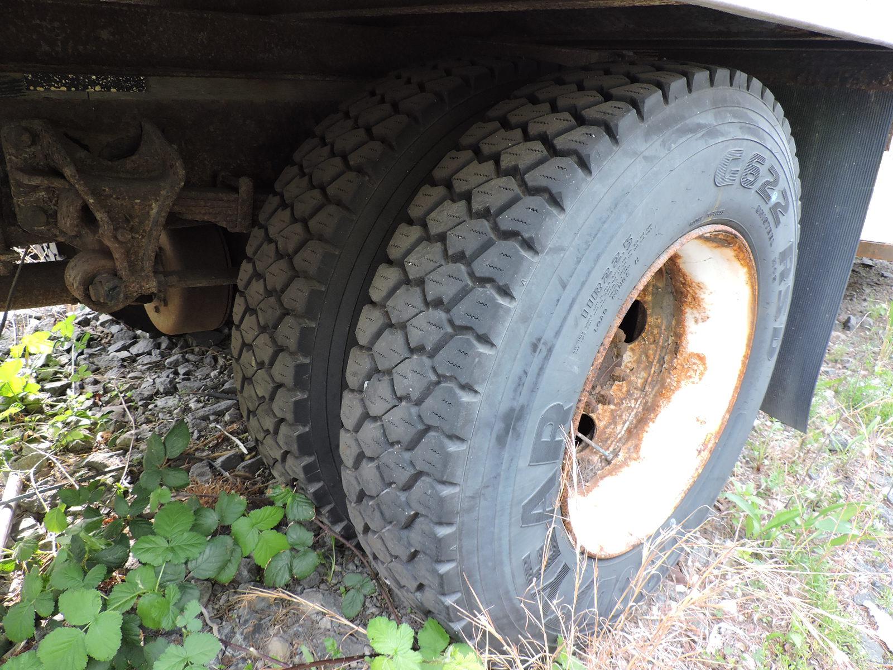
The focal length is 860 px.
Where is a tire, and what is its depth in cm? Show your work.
Pixel: (542, 333)
Endpoints: (413, 601), (694, 65)
Apparent size = sqrt((694 - 413)^2 + (601 - 65)^2) = 605 px
True size ≈ 97.0 cm
Distance from the camera = focal length * true size / apparent size = 860 * 97.0 / 605 = 137.9 cm
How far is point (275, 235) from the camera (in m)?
1.643
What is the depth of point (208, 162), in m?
1.574
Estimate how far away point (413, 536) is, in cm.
140.3
